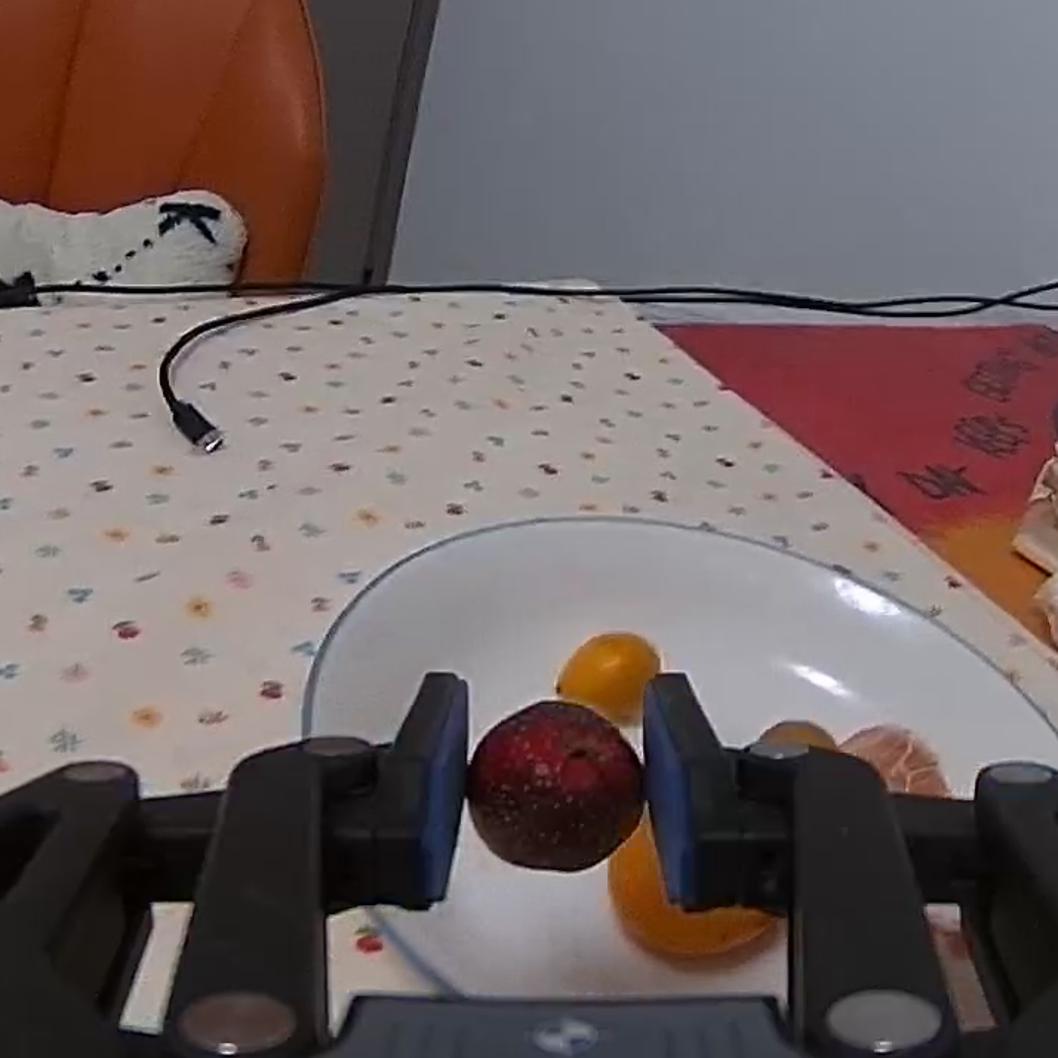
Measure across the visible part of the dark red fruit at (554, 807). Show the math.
Real size ~ 2.3 cm
Edges: (554, 701), (554, 870)
Apparent size = 870 - 701 = 169 px
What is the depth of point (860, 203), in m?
1.075
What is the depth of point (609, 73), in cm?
138.2
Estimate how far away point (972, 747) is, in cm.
29.3
